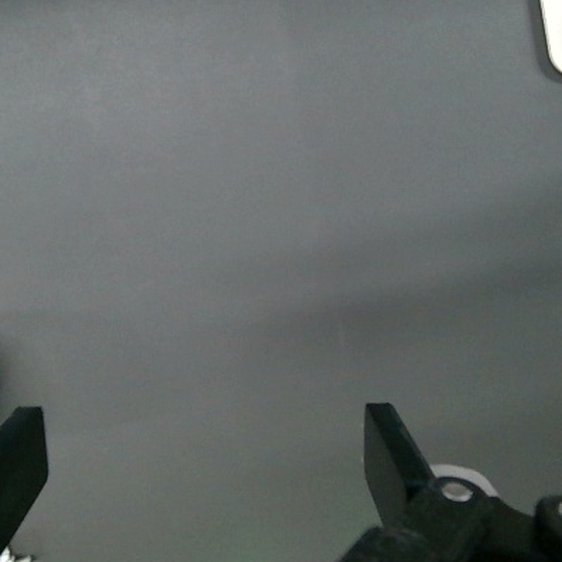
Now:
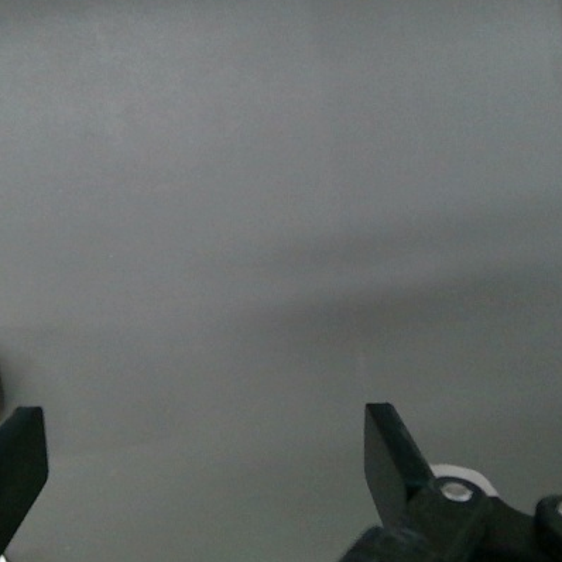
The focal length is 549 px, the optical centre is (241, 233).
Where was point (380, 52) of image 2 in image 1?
[347, 32]
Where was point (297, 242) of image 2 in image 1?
[274, 219]
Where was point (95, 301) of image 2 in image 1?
[81, 283]
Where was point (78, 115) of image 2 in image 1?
[57, 102]
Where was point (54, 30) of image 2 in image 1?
[31, 21]
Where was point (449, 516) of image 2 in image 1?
on the gripper
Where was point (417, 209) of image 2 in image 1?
[389, 184]
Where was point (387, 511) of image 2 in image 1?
on the gripper
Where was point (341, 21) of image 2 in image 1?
[308, 3]
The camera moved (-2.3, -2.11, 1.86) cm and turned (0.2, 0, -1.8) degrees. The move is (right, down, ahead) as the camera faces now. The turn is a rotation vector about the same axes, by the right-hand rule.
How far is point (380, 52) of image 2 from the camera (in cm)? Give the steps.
Match in image 1: (347, 32)
Lens distortion: small
With the camera's turn undone = (347, 32) rotated by (-0.2, 0, 1.8) degrees = (353, 38)
Parallax in x = 353 - 380 = -27 px
Pixels from centre = 353 - 241 = 112 px
Depth = (focal length * move right - pixels from centre * move ahead) / parallax = (549 * (-2.3) - 112 * 1.86) / (-27) = (-1262.7 - 208.32) / (-27) = -1471.02 / (-27) = 54.5 cm
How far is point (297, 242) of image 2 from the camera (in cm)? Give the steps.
Match in image 1: (274, 219)
Lens distortion: small
With the camera's turn undone = (274, 219) rotated by (-0.2, 0, 1.8) degrees = (274, 222)
Parallax in x = 274 - 297 = -23 px
Pixels from centre = 274 - 241 = 33 px
Depth = (focal length * move right - pixels from centre * move ahead) / parallax = (549 * (-2.3) - 33 * 1.86) / (-23) = (-1262.7 - 61.38) / (-23) = -1324.08 / (-23) = 57.6 cm
